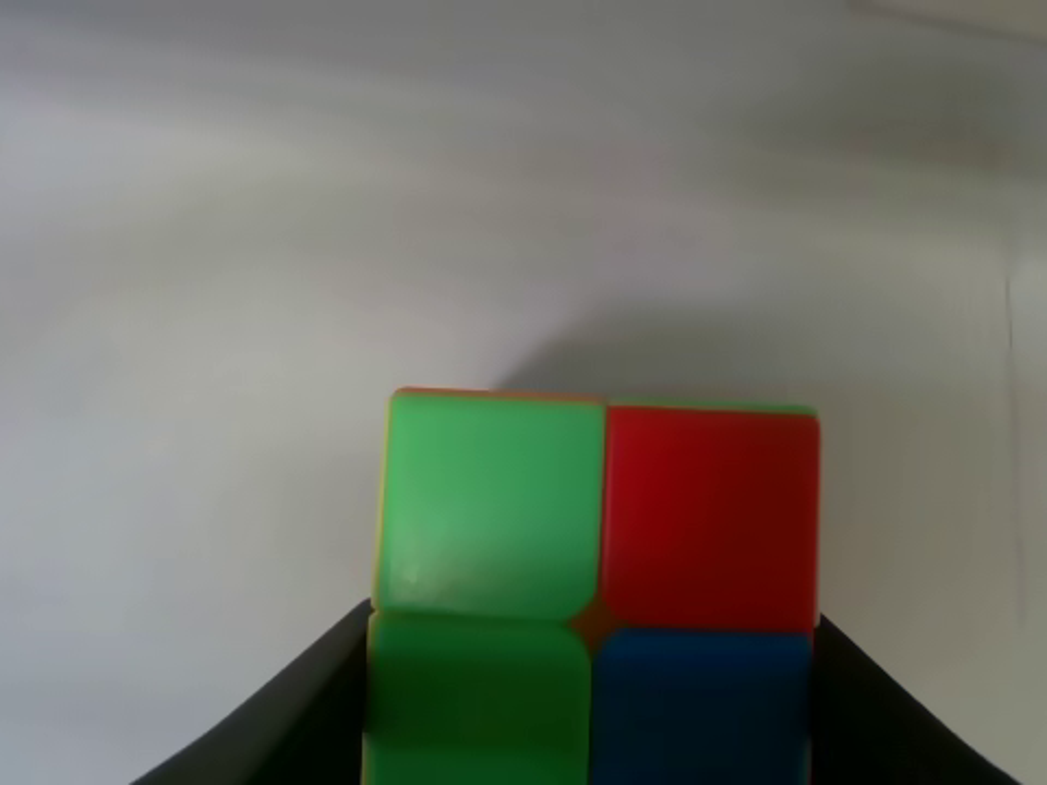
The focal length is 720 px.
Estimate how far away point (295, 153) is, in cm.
15.4
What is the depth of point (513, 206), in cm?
15.7
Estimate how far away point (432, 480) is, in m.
0.081
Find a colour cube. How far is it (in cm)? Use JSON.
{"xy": [596, 620], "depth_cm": 7.9}
